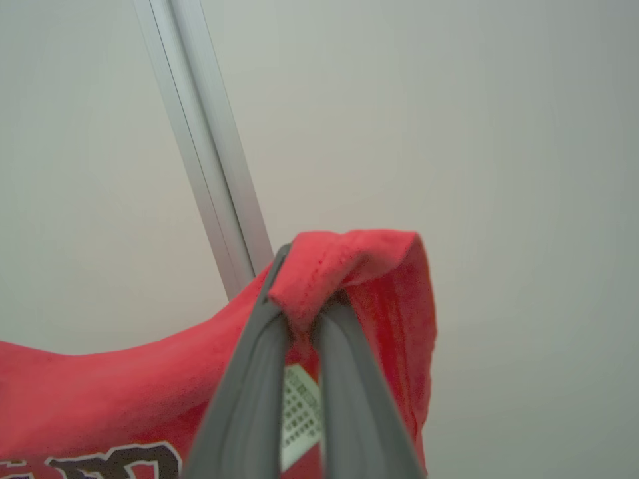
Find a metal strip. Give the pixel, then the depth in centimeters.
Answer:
(202, 132), 40.0 centimeters

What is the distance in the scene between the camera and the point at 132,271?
1.360 feet

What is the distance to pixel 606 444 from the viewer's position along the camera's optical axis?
1.211 feet

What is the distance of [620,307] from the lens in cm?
33.8

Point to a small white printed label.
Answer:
(300, 412)

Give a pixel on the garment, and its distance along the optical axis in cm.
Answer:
[83, 385], 13.7 cm

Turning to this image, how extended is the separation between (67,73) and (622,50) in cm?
63.1

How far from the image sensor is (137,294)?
0.416m

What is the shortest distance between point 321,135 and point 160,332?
0.326m

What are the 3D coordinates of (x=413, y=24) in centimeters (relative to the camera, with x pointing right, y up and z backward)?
(9.6, 22.2, -33.0)

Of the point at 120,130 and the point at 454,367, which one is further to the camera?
the point at 120,130

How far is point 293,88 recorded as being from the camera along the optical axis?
14.13 inches

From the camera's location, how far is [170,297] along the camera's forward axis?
1.343ft

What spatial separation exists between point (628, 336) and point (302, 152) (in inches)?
15.83

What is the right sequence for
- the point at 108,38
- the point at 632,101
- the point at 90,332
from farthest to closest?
the point at 90,332 → the point at 108,38 → the point at 632,101

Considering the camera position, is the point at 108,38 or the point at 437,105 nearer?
the point at 437,105

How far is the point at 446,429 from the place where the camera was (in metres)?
0.390

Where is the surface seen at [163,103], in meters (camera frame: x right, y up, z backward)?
(-0.195, 0.170, -0.392)

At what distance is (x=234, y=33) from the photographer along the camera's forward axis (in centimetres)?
35.6

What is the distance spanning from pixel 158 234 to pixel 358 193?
25.4cm
